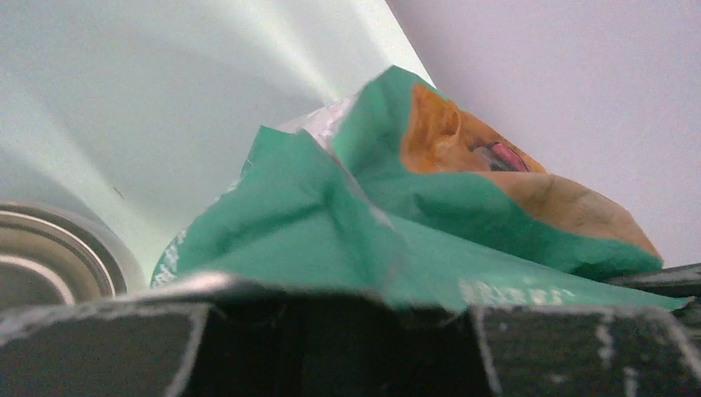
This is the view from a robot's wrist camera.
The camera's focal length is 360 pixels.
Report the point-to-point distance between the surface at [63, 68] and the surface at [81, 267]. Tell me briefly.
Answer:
Looks like 15.9 cm.
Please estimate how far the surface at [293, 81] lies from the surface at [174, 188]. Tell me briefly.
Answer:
~18.4 cm
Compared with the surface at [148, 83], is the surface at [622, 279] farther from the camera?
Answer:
nope
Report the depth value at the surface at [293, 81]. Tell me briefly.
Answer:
Close to 40.1 cm.
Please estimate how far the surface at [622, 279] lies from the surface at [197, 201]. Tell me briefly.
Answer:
Approximately 29.2 cm.
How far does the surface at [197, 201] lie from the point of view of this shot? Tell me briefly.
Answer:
Roughly 30.1 cm from the viewpoint.
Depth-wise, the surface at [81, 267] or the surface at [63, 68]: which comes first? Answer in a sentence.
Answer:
The surface at [81, 267] sits closer.
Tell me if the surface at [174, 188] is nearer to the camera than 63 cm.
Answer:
yep
